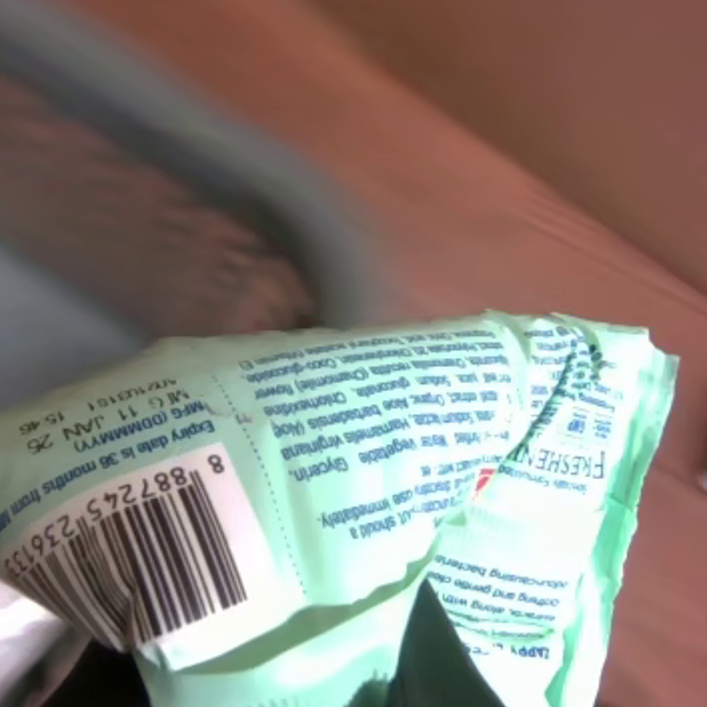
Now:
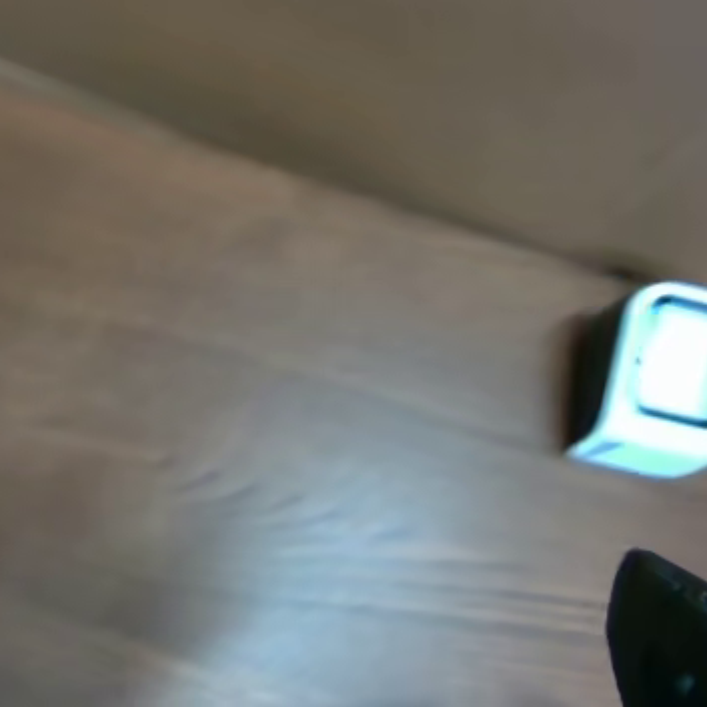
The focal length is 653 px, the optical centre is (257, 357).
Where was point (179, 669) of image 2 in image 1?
hidden
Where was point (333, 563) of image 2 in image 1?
hidden
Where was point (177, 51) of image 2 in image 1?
[477, 31]
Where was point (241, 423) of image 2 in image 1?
hidden
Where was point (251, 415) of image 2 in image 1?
hidden
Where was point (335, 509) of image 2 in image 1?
hidden
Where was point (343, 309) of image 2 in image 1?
[548, 307]
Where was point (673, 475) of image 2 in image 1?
out of view
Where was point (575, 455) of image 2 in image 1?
out of view
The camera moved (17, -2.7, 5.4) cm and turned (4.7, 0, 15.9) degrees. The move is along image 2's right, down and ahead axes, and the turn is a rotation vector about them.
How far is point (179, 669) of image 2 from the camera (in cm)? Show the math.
In image 1: hidden, so can't triangulate
Estimated depth: about 42.3 cm
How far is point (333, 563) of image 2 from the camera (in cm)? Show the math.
In image 1: hidden, so can't triangulate
Estimated depth: about 45.3 cm
